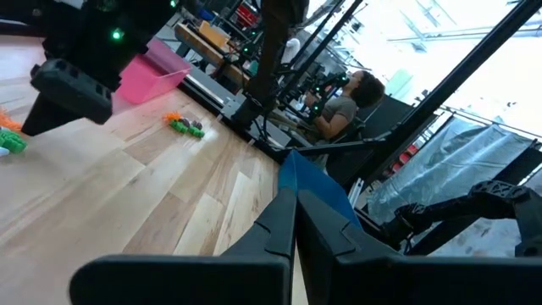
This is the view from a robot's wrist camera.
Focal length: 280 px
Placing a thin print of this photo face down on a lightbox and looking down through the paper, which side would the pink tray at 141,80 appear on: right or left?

right

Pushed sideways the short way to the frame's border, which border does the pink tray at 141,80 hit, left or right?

left

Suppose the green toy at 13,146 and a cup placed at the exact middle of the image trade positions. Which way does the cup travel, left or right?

left

